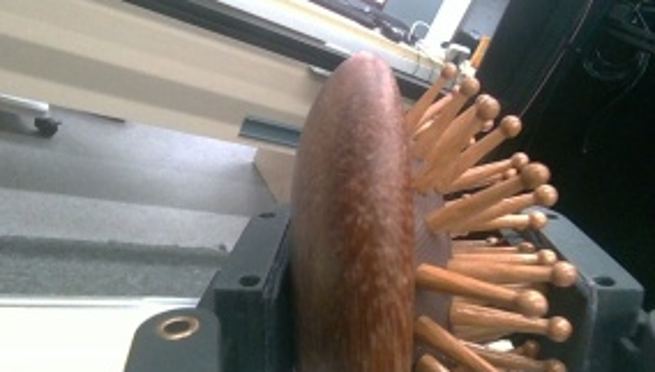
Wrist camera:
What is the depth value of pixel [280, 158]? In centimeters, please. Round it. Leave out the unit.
194
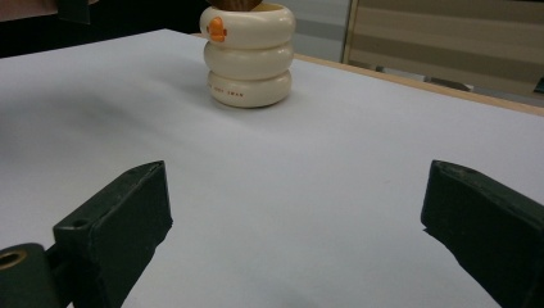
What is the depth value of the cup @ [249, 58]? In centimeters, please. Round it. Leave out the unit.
28
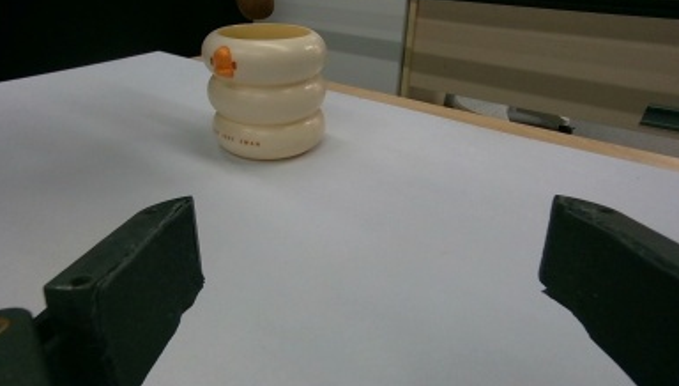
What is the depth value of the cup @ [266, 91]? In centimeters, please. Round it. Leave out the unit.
30
